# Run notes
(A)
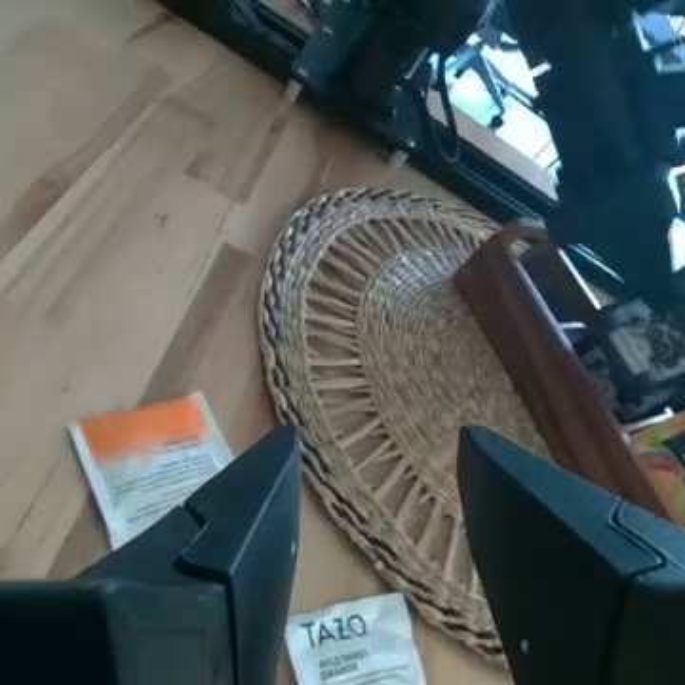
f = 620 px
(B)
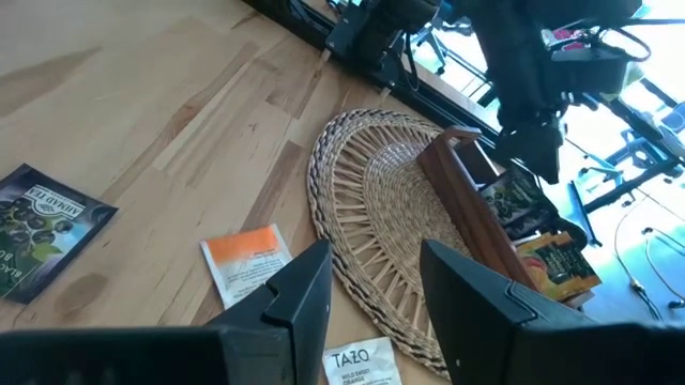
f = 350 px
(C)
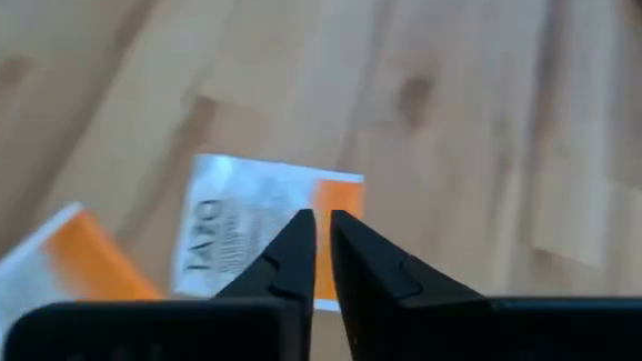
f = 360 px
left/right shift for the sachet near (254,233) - left by 1 inch
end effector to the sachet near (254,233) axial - 2 inches
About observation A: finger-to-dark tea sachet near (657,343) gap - 14 inches
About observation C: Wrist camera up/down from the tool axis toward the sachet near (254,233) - down
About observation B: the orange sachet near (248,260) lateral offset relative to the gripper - left by 3 inches
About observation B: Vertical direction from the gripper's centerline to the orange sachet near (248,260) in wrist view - down
